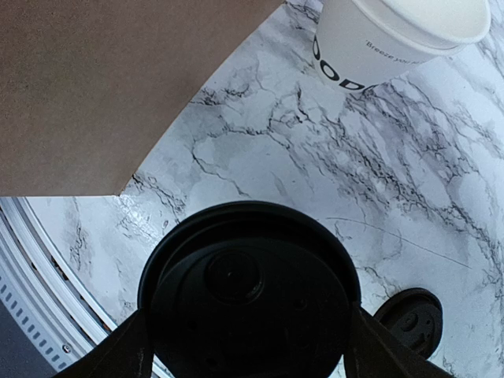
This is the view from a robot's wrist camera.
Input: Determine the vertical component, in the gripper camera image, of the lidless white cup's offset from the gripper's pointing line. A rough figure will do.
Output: Should be 4 inches up.
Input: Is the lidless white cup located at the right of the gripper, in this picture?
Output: Yes.
